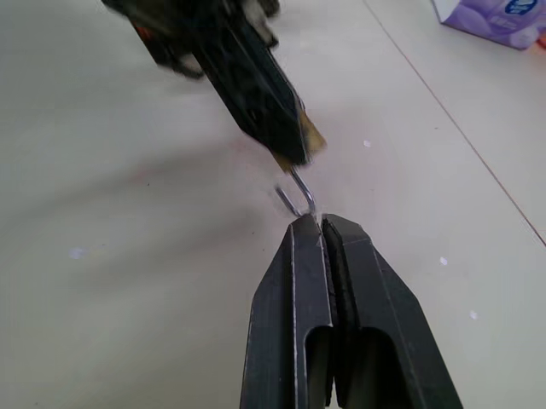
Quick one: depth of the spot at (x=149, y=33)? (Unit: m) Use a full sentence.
From where the picture was taken, the spot at (x=149, y=33) is about 0.140 m away.
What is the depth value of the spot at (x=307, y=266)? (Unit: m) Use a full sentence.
The depth of the spot at (x=307, y=266) is 0.070 m.
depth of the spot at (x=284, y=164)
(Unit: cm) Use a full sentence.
The distance between the lens and the spot at (x=284, y=164) is 14.3 cm.
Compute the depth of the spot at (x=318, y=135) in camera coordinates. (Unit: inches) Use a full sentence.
The spot at (x=318, y=135) appears at a camera distance of 5.6 in.
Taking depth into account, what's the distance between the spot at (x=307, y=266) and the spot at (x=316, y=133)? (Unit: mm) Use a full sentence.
A string stretched from the spot at (x=307, y=266) to the spot at (x=316, y=133) would measure 82 mm.
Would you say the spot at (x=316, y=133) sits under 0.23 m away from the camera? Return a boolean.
True
